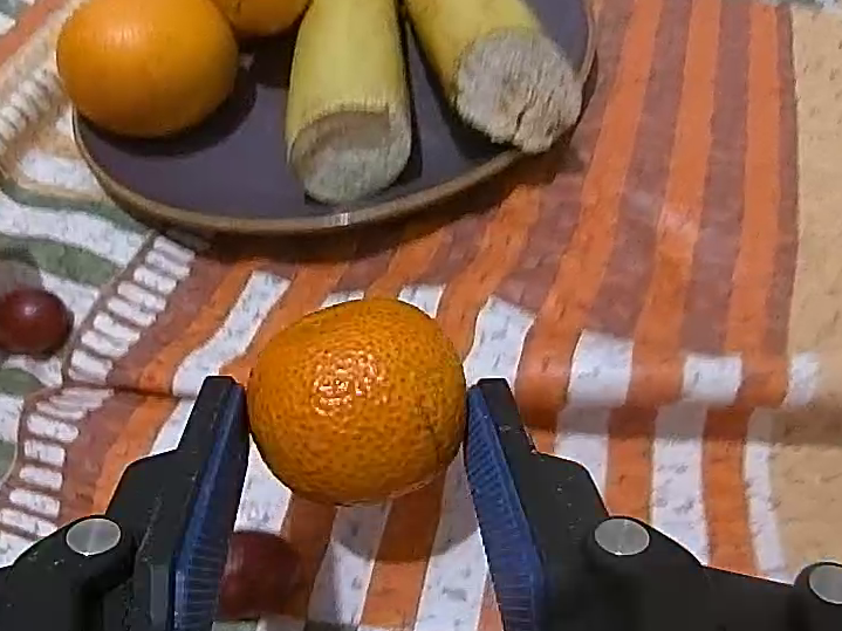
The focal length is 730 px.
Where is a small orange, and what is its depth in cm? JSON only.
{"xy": [360, 392], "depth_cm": 10.4}
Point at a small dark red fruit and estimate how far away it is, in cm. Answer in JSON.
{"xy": [28, 319], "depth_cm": 19.5}
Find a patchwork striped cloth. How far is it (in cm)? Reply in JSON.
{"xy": [828, 287], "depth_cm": 16.6}
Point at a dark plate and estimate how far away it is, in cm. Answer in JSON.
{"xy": [224, 176], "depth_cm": 22.9}
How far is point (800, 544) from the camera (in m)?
0.126
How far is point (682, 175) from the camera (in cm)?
19.7
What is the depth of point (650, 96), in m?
0.221
